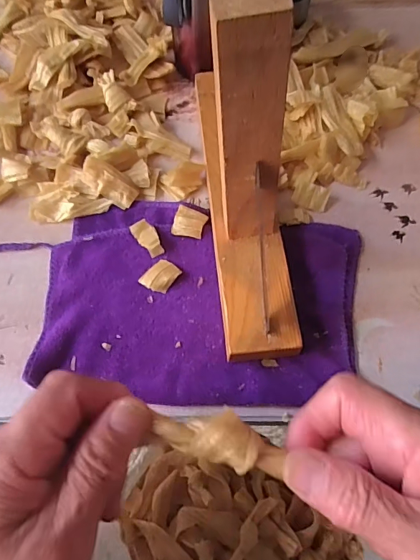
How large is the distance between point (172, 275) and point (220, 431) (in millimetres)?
141

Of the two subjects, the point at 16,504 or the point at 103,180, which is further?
the point at 103,180

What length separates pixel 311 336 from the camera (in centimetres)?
28.7

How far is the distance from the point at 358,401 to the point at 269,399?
0.09 metres

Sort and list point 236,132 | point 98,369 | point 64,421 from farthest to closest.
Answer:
point 98,369 → point 236,132 → point 64,421

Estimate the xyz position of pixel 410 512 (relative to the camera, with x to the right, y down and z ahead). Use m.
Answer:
(0.074, 0.086, 0.160)

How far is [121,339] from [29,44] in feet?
1.00

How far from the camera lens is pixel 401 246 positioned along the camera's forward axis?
12.78 inches

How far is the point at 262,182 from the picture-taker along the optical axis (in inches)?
9.82

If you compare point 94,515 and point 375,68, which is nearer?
point 94,515

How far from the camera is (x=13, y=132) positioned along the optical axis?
1.225 feet

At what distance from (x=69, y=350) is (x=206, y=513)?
11.09 inches

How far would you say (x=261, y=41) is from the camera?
176 millimetres

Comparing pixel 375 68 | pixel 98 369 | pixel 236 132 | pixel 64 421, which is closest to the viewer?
pixel 64 421

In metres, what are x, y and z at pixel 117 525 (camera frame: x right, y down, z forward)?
(-0.101, 0.269, 0.475)

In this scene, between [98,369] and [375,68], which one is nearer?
[98,369]

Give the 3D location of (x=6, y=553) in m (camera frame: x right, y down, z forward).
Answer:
(-0.070, 0.095, 0.150)

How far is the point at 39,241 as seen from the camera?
33.3cm

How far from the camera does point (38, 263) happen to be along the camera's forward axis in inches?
12.71

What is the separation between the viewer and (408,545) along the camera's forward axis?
154 millimetres

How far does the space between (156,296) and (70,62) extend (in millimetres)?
246

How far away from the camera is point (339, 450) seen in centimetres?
19.5

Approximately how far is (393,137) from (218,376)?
256 millimetres
